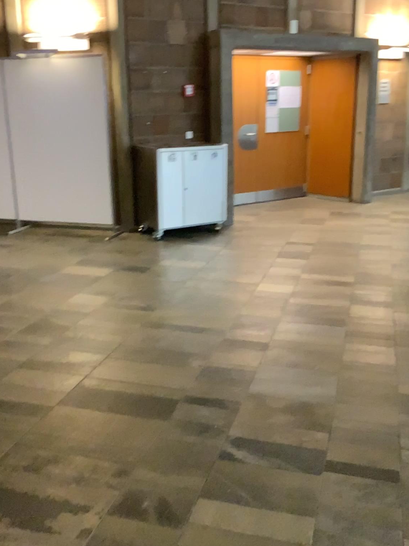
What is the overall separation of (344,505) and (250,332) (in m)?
1.70

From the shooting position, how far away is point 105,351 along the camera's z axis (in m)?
3.58

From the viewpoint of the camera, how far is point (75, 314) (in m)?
4.21

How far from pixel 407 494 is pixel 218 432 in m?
0.85

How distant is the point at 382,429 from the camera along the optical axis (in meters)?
2.70

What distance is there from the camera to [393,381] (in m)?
3.15

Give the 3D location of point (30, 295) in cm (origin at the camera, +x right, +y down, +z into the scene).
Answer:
(-139, 18, 462)

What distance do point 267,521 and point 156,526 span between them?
40 cm

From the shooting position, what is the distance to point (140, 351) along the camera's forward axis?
3.58 m

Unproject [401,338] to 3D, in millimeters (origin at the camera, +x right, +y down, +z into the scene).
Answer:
(1264, 418, 3701)

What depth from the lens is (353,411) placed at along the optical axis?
2.86m

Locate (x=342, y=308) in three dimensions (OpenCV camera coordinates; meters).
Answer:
(1.01, 0.26, 4.22)

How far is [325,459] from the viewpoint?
2493 millimetres

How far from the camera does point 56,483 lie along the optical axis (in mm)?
2380

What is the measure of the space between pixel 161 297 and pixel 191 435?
6.30ft

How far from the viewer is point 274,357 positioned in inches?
137

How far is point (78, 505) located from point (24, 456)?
1.42ft
